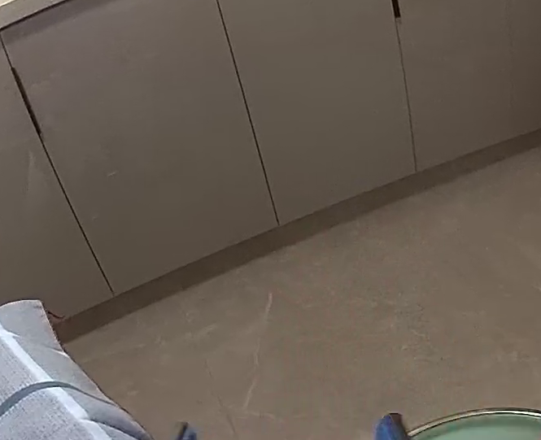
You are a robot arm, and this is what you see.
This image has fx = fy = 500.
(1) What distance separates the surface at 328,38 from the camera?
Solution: 106.9 centimeters
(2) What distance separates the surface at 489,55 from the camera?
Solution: 123.8 centimeters
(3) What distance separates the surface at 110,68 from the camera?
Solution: 93.2 centimeters
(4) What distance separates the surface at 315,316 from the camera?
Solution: 103.6 centimeters
